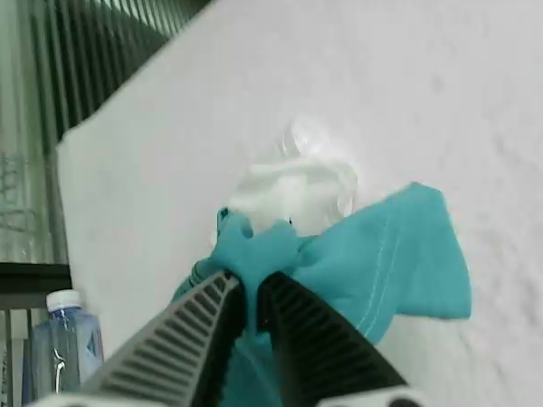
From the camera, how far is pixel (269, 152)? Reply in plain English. 33.9 centimetres or so.
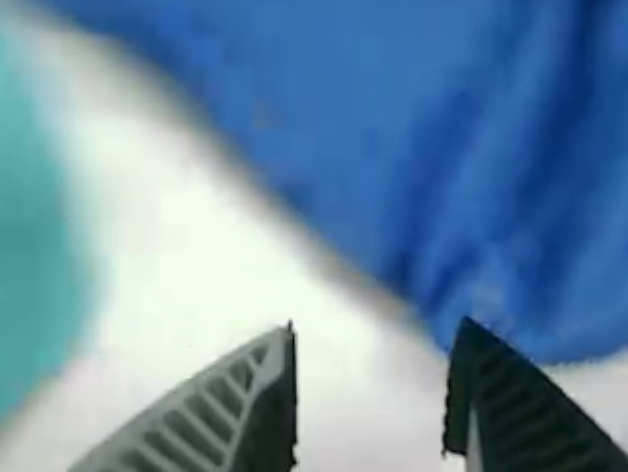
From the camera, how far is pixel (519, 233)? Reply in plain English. 21.9 centimetres or so.
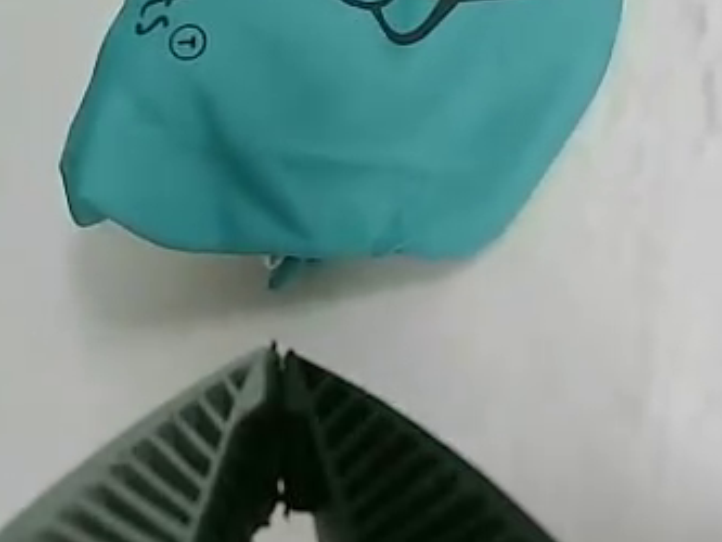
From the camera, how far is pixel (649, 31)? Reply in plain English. 29.0 centimetres or so.
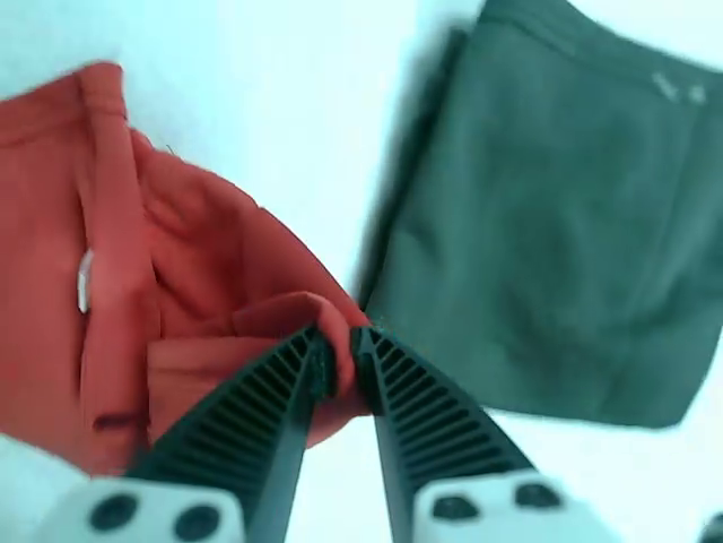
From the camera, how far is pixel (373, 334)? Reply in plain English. 13.4 centimetres or so.
